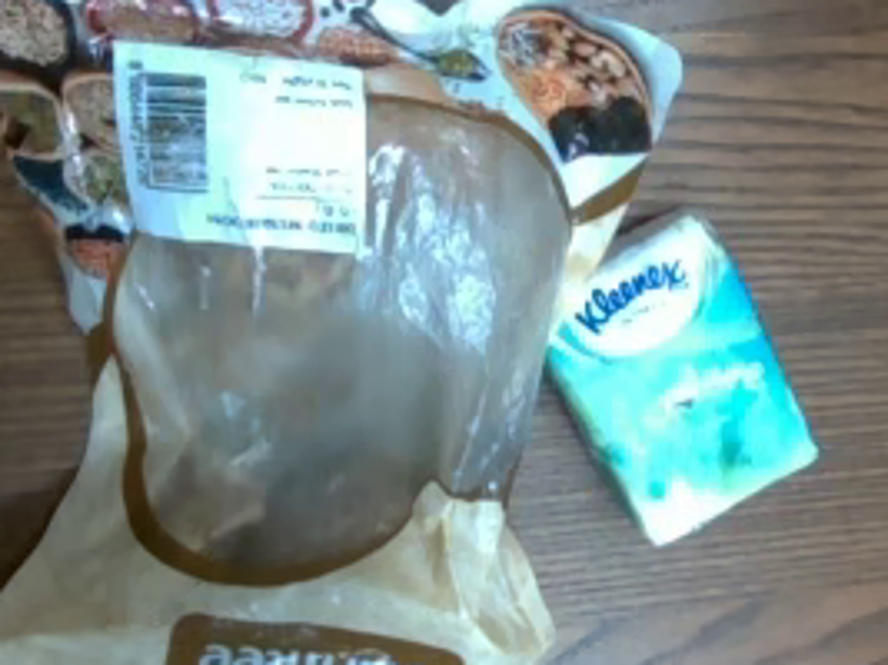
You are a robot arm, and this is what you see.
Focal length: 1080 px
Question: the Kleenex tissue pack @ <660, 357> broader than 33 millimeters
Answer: Yes

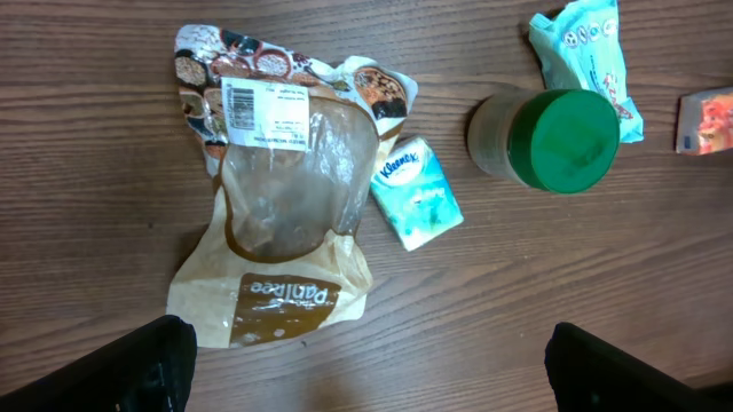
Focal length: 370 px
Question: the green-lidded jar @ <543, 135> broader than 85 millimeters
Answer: No

